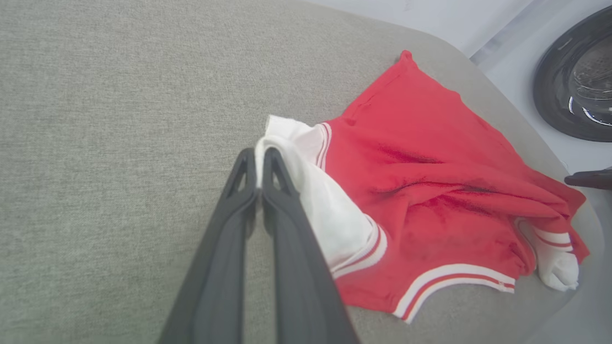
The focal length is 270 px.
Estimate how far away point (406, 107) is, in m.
0.32
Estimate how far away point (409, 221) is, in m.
0.22
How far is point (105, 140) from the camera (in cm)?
17.2
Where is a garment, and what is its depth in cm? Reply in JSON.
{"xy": [470, 213], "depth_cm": 25.0}
